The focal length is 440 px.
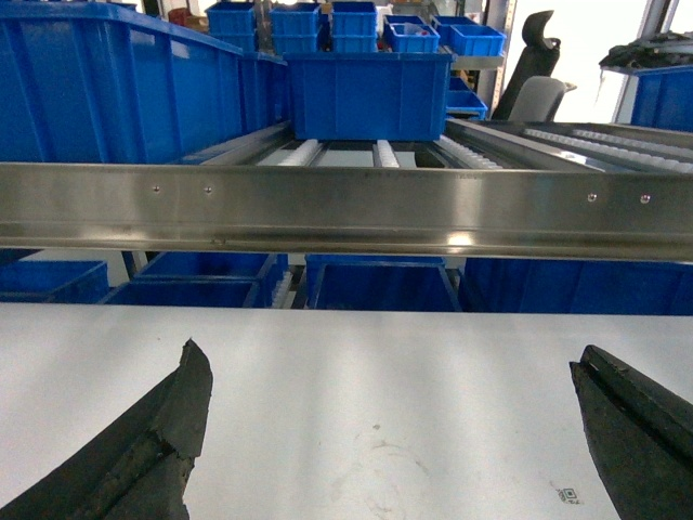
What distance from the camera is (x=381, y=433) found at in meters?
0.39

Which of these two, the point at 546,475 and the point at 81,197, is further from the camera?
the point at 81,197

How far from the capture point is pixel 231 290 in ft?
3.50

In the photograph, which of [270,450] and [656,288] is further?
[656,288]

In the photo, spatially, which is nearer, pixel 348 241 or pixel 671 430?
pixel 671 430

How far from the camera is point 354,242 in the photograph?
50.2 cm

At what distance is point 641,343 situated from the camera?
0.51 meters

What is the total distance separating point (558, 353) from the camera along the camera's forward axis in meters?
0.49

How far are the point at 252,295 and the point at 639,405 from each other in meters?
0.99

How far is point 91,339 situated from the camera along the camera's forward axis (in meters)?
0.50

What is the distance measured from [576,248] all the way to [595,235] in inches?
0.93

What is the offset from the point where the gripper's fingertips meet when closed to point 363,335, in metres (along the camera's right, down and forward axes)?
(0.000, 0.053, 0.413)

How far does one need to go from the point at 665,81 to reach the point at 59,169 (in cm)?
129.5

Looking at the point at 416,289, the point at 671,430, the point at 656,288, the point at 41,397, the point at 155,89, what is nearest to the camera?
the point at 671,430

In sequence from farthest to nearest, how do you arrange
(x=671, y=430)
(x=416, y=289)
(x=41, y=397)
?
1. (x=416, y=289)
2. (x=41, y=397)
3. (x=671, y=430)

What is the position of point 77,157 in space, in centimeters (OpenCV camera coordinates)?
(-30.4, -12.4, 47.7)

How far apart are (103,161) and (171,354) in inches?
8.72

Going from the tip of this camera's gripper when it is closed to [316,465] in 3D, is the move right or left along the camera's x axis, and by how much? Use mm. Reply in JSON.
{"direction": "left", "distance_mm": 41}

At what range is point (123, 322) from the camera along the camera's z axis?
0.53 metres

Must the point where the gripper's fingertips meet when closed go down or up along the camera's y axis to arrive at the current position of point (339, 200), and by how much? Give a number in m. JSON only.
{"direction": "up", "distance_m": 0.099}

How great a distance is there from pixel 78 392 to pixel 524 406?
438mm

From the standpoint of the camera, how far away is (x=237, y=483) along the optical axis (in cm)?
34.7

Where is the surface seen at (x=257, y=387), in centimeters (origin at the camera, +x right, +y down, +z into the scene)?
(-9.8, 11.7, 43.8)

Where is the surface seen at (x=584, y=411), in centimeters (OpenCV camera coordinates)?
(5.2, 3.2, 10.0)

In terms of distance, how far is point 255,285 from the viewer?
1.07 metres

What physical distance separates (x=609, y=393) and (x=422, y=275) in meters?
1.10

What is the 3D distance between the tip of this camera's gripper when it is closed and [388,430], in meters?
0.32
